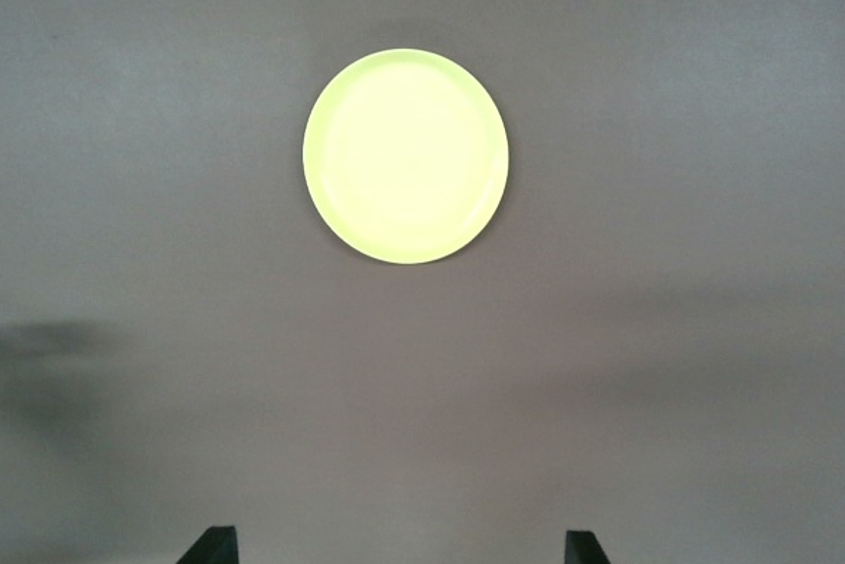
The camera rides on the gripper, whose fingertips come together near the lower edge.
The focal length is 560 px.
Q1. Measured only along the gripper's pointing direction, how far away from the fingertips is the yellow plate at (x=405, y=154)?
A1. 37.1 cm.

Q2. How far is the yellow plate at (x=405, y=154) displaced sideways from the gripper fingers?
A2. Left by 2.1 cm.

